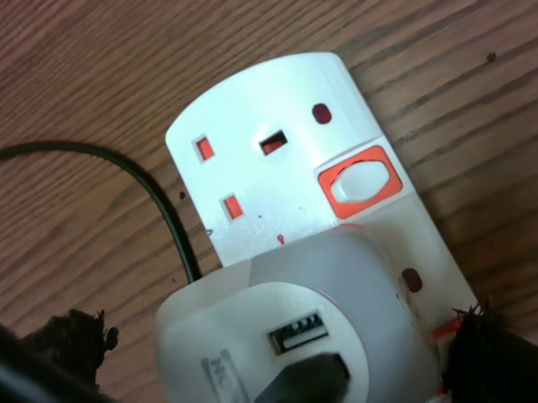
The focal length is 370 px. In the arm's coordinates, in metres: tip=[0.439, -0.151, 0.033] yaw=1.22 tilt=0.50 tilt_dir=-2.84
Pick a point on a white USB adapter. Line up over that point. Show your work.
White USB adapter: pixel (262, 308)
Where the gripper would land: (279, 333)
Offset right in the image ≈ 0.001 m
Offset up in the image ≈ 0.011 m
Image right, in the arm's axes = (cos(yaw), sin(yaw)) = (cos(1.22), sin(1.22)) = (0.344, 0.939)
Image up, in the arm's axes = (-sin(yaw), cos(yaw)) = (-0.939, 0.344)
Move = offset right * image right + offset up * image up = 0.001 * (0.344, 0.939) + 0.011 * (-0.939, 0.344) = (-0.010, 0.005) m
Target = tip + move = (0.439, -0.151) + (-0.010, 0.005) = (0.429, -0.146) m
Distance to move = sqrt((-0.010)^2 + 0.005^2) = 0.011 m
Lined up before the move (within 0.02 m)? 0.011 < 0.02, so yes
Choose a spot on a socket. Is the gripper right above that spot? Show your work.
Socket: pixel (262, 124)
Where the gripper would land: (279, 333)
Offset right in the image ≈ -0.012 m
Offset up in the image ≈ 0.057 m
Image right, in the arm's axes = (cos(yaw), sin(yaw)) = (cos(1.22), sin(1.22)) = (0.344, 0.939)
Image up, in the arm's axes = (-sin(yaw), cos(yaw)) = (-0.939, 0.344)
Move = offset right * image right + offset up * image up = -0.012 * (0.344, 0.939) + 0.057 * (-0.939, 0.344) = (-0.058, 0.008) m
Target = tip + move = (0.439, -0.151) + (-0.058, 0.008) = (0.381, -0.143) m
Distance to move = sqrt((-0.058)^2 + 0.008^2) = 0.059 m
Lined up (within 0.02 m)? 0.059 >= 0.02, so no
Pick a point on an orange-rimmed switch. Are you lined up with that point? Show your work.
Orange-rimmed switch: pixel (361, 181)
Where the gripper would land: (279, 333)
Offset right in the image ≈ 0.018 m
Offset up in the image ≈ 0.040 m
Image right, in the arm's axes = (cos(yaw), sin(yaw)) = (cos(1.22), sin(1.22)) = (0.344, 0.939)
Image up, in the arm's axes = (-sin(yaw), cos(yaw)) = (-0.939, 0.344)
Move = offset right * image right + offset up * image up = 0.018 * (0.344, 0.939) + 0.040 * (-0.939, 0.344) = (-0.031, 0.031) m
Target = tip + move = (0.439, -0.151) + (-0.031, 0.031) = (0.408, -0.120) m
Distance to move = sqrt((-0.031)^2 + 0.031^2) = 0.044 m
Lined up (within 0.02 m)? 0.044 >= 0.02, so no
